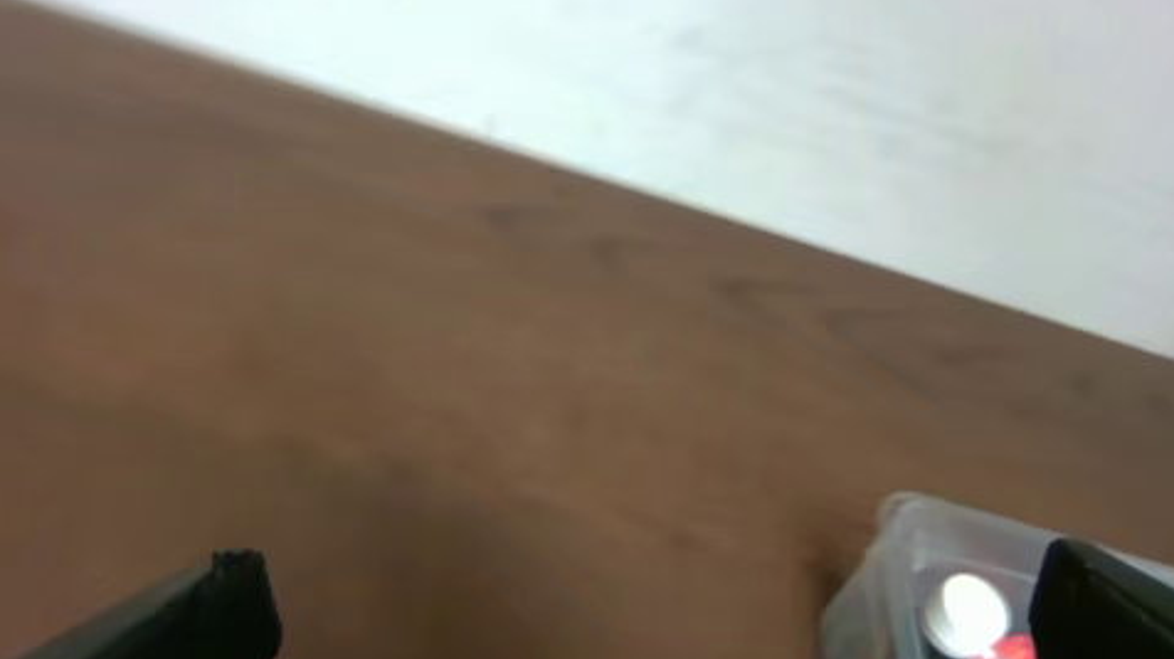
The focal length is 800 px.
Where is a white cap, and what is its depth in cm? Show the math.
Pixel: (965, 618)
Edges: (935, 647), (995, 588)
Span in pixels = √((995 − 935)² + (647 − 588)²) = 84 px
Actual span ≈ 3.6 cm
Depth = focal length × actual span / span in pixels = 800 × 3.6 / 84 = 34.3 cm
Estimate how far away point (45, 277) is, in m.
0.456
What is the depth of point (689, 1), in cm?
60.5
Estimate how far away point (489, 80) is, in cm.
65.8
